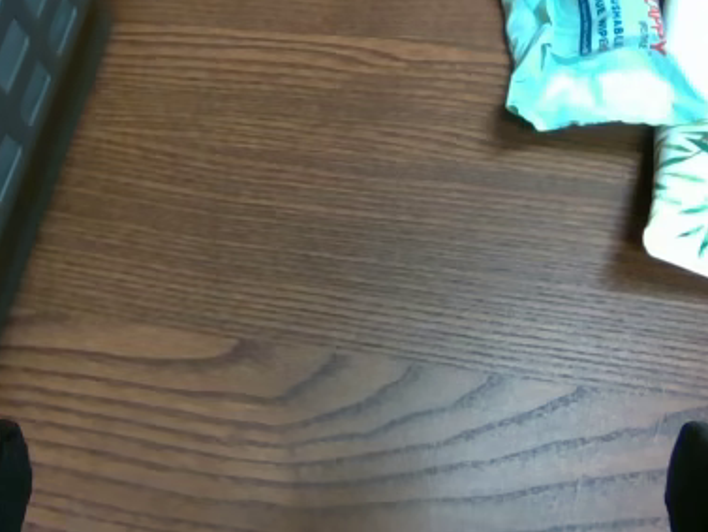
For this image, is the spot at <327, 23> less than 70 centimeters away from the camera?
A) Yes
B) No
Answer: A
